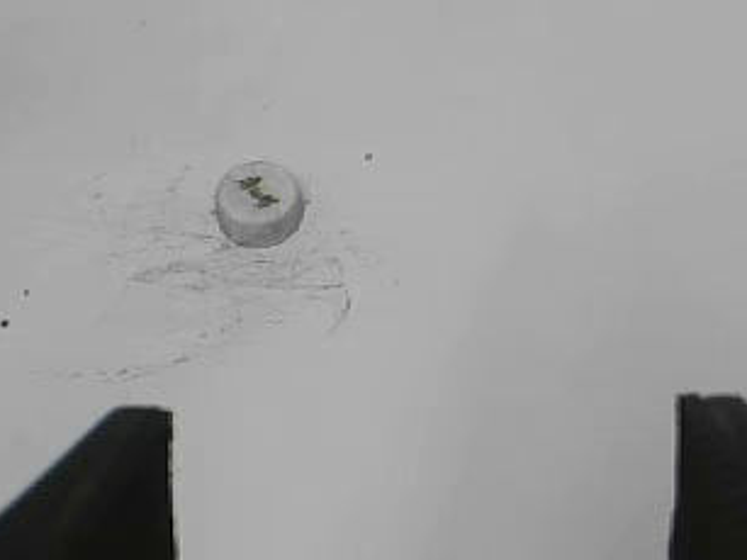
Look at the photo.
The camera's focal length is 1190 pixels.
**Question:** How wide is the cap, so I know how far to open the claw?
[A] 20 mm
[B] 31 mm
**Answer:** [B] 31 mm

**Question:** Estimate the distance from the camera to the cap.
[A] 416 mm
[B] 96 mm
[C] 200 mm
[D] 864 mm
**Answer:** [A] 416 mm

